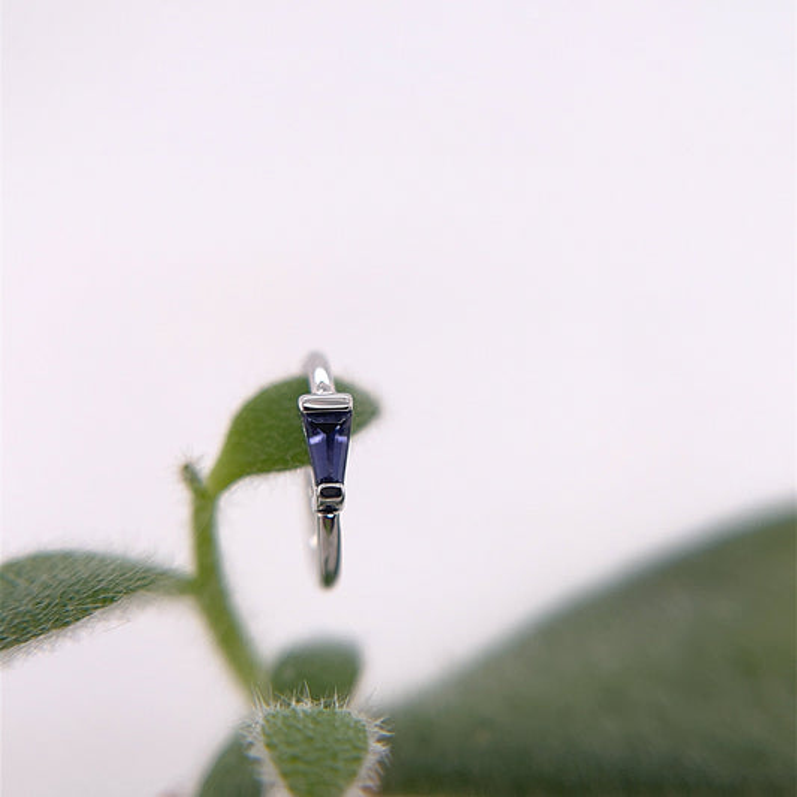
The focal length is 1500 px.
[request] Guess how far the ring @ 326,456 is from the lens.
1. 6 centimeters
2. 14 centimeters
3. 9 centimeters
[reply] 1
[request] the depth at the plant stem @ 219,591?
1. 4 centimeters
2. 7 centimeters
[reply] 2
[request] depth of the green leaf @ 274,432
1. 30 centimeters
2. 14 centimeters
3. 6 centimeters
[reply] 3
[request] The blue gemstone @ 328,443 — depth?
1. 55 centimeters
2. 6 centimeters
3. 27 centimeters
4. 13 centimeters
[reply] 2
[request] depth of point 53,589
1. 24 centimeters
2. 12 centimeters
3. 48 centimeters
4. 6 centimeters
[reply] 4
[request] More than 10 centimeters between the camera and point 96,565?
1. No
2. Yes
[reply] 1
